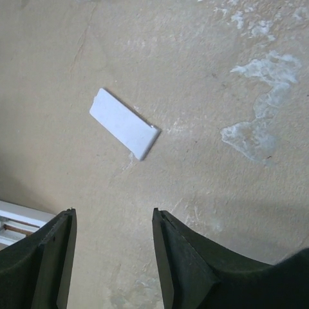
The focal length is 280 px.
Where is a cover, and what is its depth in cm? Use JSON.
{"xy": [124, 124], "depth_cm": 20.9}
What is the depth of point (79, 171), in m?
0.247
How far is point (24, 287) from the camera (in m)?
0.064
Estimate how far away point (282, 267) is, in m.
0.039
